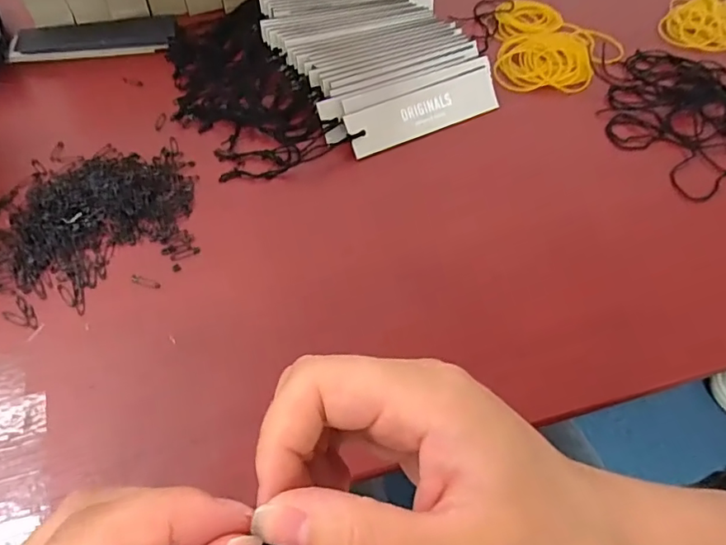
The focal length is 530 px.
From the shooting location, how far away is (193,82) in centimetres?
41.8

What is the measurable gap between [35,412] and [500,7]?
0.495 metres

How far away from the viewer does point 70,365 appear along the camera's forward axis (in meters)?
0.282

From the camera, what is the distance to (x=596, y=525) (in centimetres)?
15.9

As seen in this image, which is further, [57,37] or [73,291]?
[57,37]

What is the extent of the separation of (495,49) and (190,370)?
1.225 feet

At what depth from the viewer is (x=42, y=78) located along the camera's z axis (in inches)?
16.61

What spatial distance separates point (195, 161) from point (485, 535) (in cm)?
31.7

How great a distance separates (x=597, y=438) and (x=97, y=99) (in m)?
1.114

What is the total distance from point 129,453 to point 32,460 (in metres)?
0.051

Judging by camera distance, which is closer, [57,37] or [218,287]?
[218,287]

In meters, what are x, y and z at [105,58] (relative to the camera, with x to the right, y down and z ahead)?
(-0.221, -0.184, 0.436)

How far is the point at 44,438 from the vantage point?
26.1 centimetres

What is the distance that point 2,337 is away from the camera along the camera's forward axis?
0.289m

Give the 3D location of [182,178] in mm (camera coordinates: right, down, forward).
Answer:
(-127, -66, 363)

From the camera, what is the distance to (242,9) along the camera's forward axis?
0.472 metres

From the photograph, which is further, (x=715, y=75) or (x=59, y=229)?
(x=715, y=75)

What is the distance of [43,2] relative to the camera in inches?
16.80

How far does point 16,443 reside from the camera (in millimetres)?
258

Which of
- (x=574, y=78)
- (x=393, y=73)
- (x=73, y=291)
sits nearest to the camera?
(x=73, y=291)

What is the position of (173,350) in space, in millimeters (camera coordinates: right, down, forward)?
(-108, 44, 292)

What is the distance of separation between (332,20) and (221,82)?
10.3cm

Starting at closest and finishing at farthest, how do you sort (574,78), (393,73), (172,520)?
(172,520) < (393,73) < (574,78)
